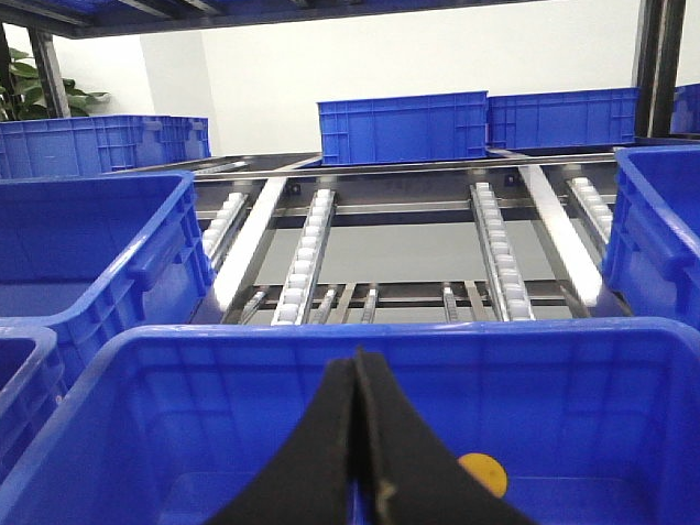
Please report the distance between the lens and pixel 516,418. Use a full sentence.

From the viewpoint of this photo, pixel 516,418 is 437 millimetres away.

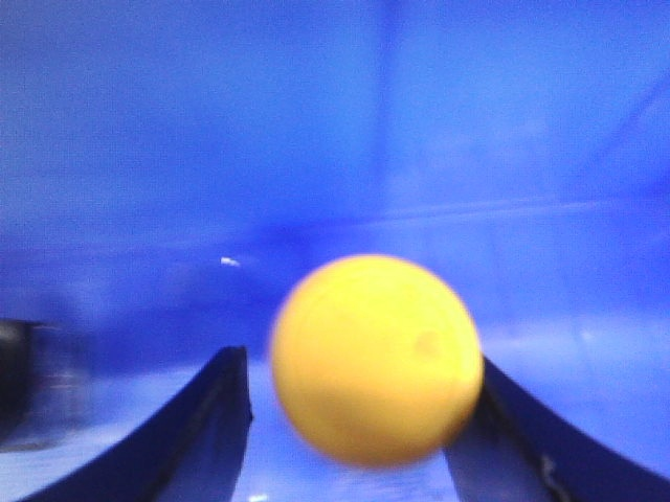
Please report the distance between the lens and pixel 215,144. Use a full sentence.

From the viewpoint of this photo, pixel 215,144 is 129 millimetres away.

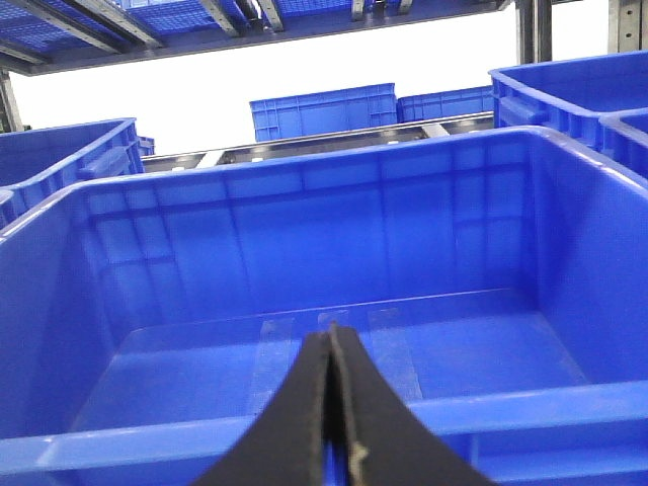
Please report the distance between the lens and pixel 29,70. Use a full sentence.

From the viewpoint of this photo, pixel 29,70 is 2055 millimetres away.

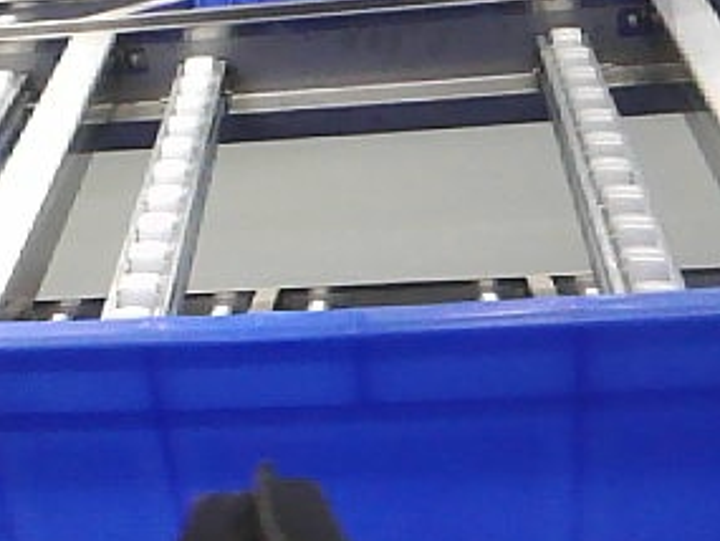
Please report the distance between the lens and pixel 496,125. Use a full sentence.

From the viewpoint of this photo, pixel 496,125 is 1087 millimetres away.

